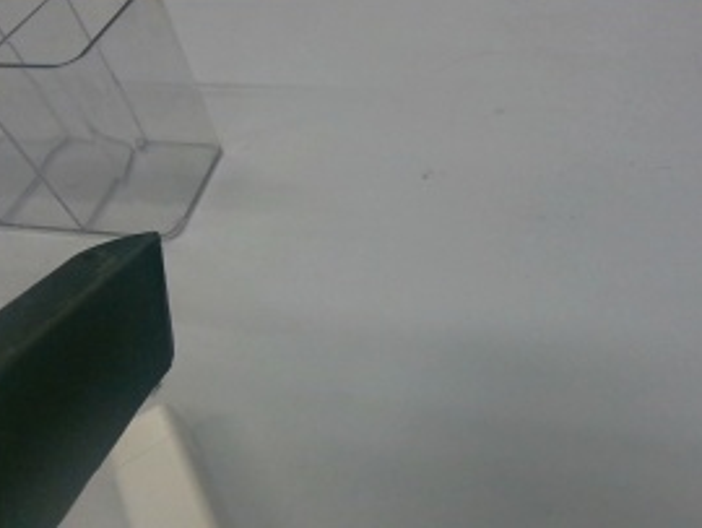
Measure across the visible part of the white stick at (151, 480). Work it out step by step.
Physical size ≈ 2.0 cm
Edges: (121, 494), (190, 464)
Apparent size = sqrt((190 - 121)^2 + (494 - 464)^2) = 75 px
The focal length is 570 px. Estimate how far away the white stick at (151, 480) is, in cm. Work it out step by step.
Depth = focal length * physical size / apparent size = 570 * 2.0 / 75 = 15.2 cm
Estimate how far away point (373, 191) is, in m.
0.24
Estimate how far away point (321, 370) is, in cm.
19.2
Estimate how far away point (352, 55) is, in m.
0.31
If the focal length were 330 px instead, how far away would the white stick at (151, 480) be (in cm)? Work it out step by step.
Depth = focal length * physical size / apparent size = 330 * 2.0 / 75 = 8.8 cm
